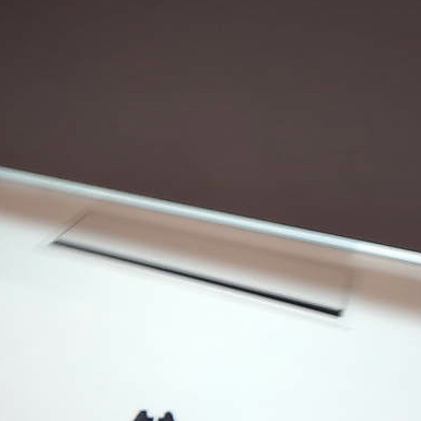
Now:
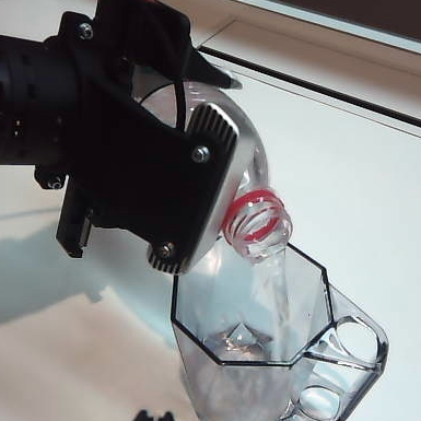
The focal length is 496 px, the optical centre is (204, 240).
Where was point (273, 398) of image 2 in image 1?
out of view
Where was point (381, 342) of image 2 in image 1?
out of view
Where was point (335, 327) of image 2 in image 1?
out of view
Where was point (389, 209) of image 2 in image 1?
[236, 379]
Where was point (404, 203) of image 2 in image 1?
[248, 372]
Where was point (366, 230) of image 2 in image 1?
[216, 404]
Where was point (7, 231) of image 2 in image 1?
out of view
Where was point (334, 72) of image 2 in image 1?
[183, 253]
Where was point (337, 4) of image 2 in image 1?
[180, 195]
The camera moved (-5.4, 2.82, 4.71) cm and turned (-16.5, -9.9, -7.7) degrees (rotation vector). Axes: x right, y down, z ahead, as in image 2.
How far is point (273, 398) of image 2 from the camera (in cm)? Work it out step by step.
Same point in image 1: out of view, so can't triangulate
Depth ≈ 24.8 cm
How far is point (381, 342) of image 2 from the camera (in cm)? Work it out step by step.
Same point in image 1: out of view, so can't triangulate
Depth ≈ 24.0 cm
